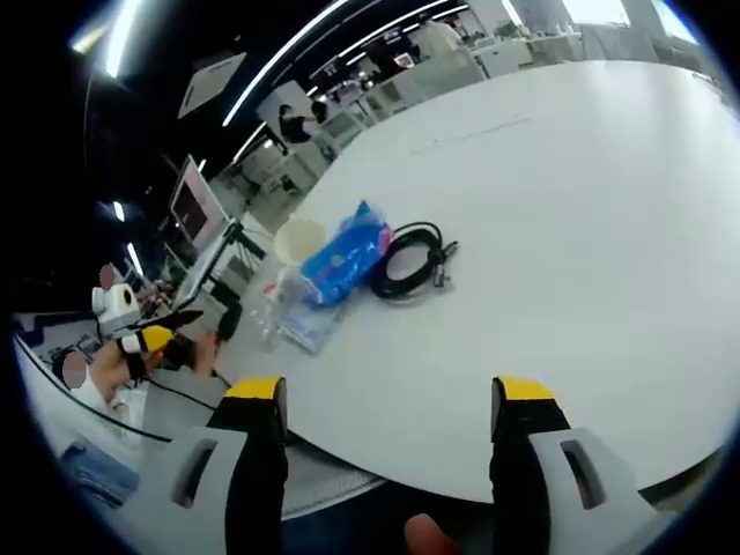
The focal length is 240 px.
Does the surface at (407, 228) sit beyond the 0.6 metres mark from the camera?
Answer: no
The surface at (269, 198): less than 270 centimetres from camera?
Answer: no
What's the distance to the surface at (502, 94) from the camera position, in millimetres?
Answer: 533 millimetres
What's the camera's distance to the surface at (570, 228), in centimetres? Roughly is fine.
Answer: 20 centimetres
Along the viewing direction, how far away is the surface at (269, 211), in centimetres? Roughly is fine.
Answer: 460 centimetres
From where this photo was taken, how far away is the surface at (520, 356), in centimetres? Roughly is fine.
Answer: 16 centimetres
